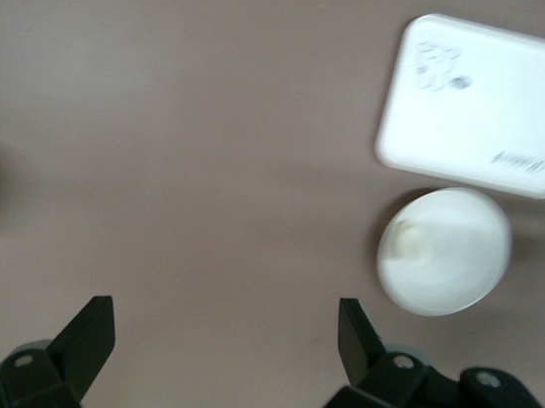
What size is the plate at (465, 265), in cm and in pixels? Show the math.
Physical size ~ 22.3 cm
Edges: (381, 283), (507, 220)
Apparent size = sqrt((507 - 381)**2 + (283 - 220)**2) = 141 px
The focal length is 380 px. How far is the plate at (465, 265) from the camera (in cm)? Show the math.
Distance from the camera = focal length * physical size / apparent size = 380 * 22.3 / 141 = 60.1 cm
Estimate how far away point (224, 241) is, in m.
0.573
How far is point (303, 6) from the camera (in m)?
0.529
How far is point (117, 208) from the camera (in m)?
0.554
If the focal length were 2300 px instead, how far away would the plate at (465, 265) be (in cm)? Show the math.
Distance from the camera = focal length * physical size / apparent size = 2300 * 22.3 / 141 = 363.8 cm
